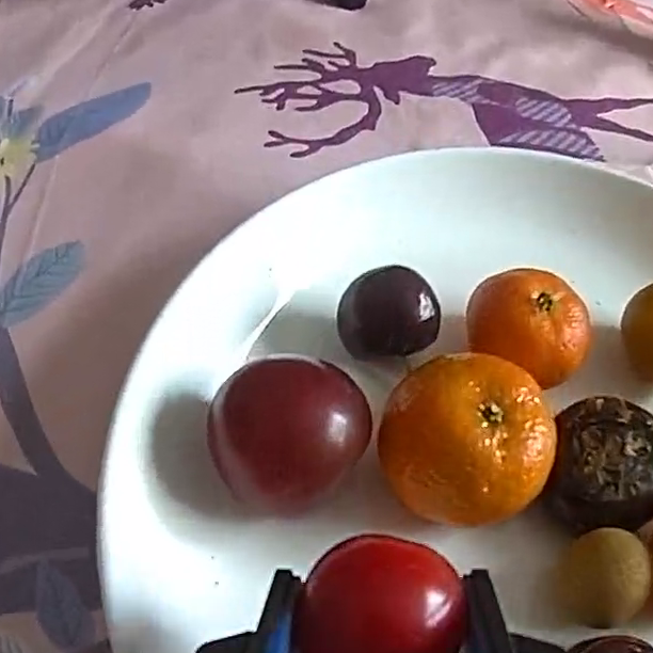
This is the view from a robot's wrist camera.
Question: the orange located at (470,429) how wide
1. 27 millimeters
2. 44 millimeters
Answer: 2. 44 millimeters

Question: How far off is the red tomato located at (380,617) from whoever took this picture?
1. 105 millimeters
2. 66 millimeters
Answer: 1. 105 millimeters

